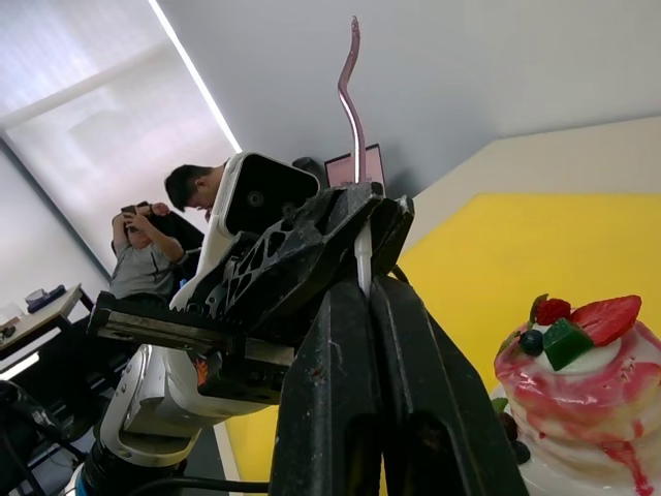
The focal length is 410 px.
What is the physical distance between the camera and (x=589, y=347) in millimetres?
201

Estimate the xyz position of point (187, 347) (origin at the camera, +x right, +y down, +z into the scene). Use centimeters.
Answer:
(-4.8, 3.5, 13.3)

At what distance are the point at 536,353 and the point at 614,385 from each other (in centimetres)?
3.8

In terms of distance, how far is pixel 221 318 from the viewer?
0.459 ft

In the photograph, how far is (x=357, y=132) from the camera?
0.131 m

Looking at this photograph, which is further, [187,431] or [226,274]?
[187,431]

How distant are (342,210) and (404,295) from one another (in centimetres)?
2.8

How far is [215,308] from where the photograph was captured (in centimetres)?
14.9

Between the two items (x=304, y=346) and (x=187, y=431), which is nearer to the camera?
(x=304, y=346)

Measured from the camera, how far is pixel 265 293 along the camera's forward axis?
0.407 feet

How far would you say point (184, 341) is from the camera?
13.0cm

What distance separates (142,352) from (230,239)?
104 millimetres

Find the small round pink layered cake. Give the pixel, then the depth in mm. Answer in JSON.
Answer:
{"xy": [578, 393], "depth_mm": 197}

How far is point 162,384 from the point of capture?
0.676 ft

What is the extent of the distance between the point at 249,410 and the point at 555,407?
155mm

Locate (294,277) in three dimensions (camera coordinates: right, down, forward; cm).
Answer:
(-1.0, 0.9, 10.8)

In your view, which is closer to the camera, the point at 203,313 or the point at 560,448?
the point at 203,313

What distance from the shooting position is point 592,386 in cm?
19.4
